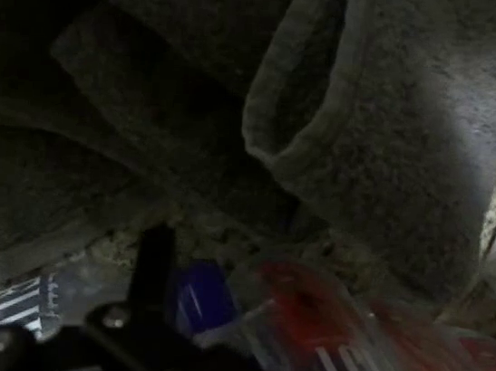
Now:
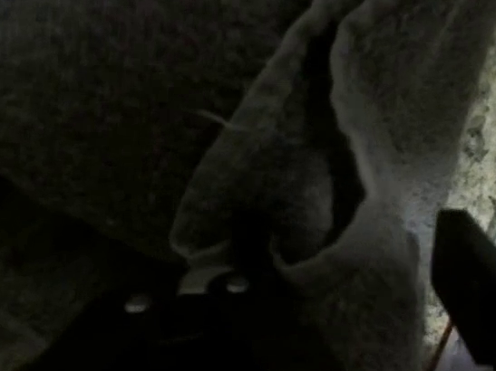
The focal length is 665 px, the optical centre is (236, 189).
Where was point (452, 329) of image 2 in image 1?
out of view
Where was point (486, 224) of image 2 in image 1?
out of view
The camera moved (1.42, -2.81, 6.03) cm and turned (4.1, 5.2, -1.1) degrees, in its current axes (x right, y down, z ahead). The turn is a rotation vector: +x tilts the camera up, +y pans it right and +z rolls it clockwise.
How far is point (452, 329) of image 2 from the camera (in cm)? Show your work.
Same point in image 1: out of view, so can't triangulate
Depth ≈ 30.2 cm
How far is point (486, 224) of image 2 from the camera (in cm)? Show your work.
Same point in image 1: out of view, so can't triangulate
Depth ≈ 29.3 cm
